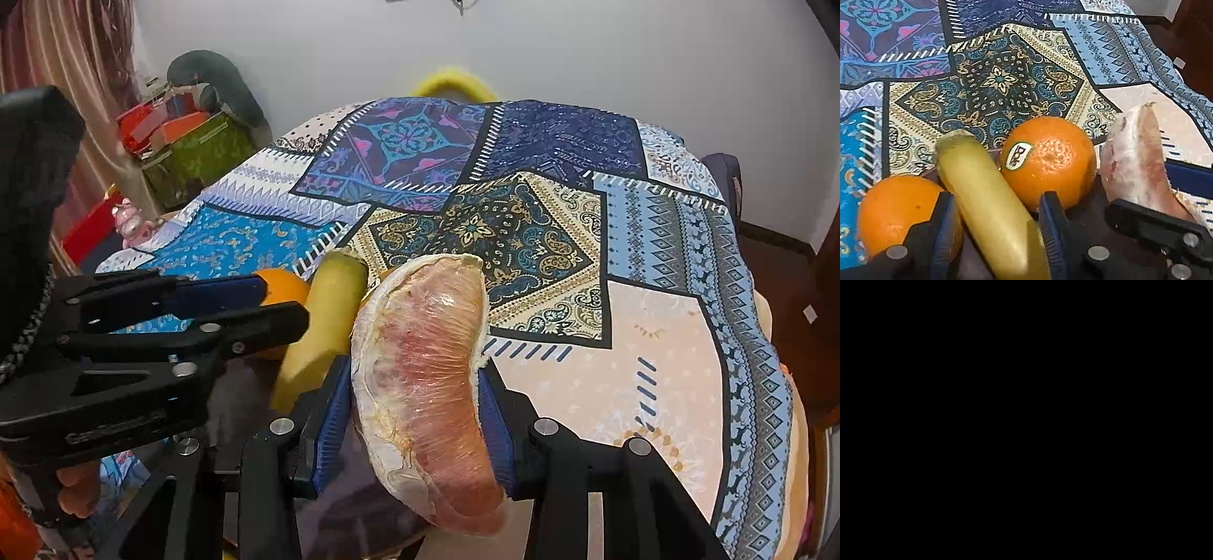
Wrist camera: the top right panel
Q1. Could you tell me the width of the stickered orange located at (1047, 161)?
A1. I'd say 6.1cm.

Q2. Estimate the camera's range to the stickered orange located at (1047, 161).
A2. 16.8cm.

